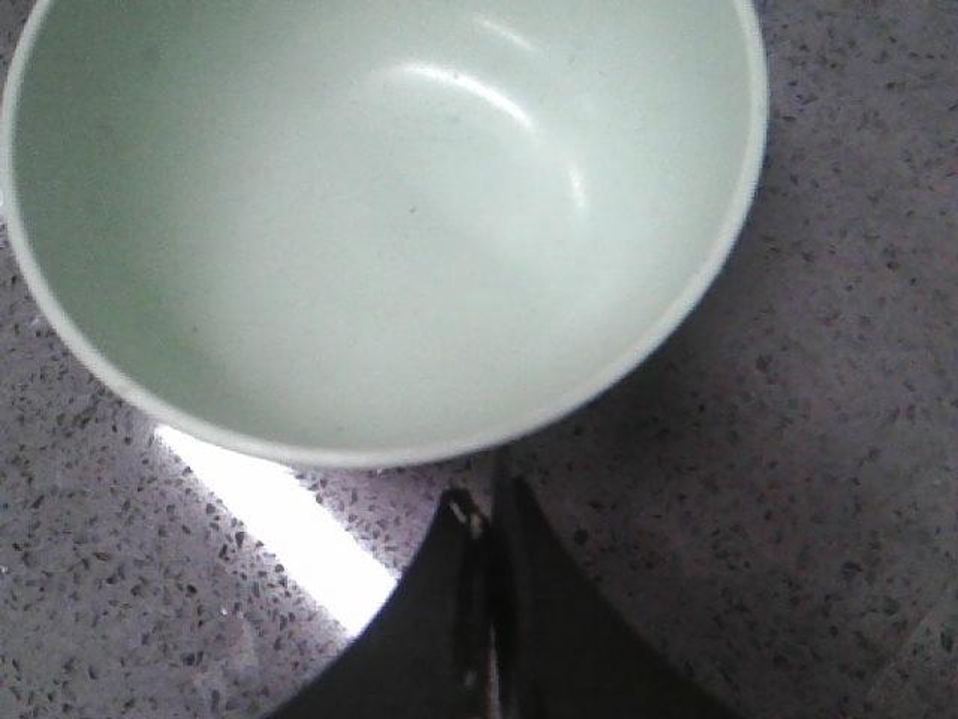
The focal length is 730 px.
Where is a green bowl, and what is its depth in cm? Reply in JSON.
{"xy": [374, 210], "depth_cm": 17.6}
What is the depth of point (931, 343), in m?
0.160
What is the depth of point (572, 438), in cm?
16.0
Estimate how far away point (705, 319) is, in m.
0.165
